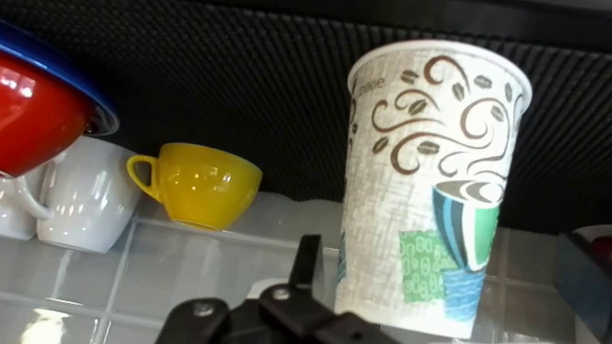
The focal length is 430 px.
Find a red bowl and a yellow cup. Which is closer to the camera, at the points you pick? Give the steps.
Red bowl: at (25, 118), depth: about 23.7 cm
Yellow cup: at (209, 187), depth: about 38.3 cm
Compare the depths: 23.7 < 38.3
Closer to the camera: red bowl
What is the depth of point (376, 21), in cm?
17.1
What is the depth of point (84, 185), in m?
0.413
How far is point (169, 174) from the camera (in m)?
0.383
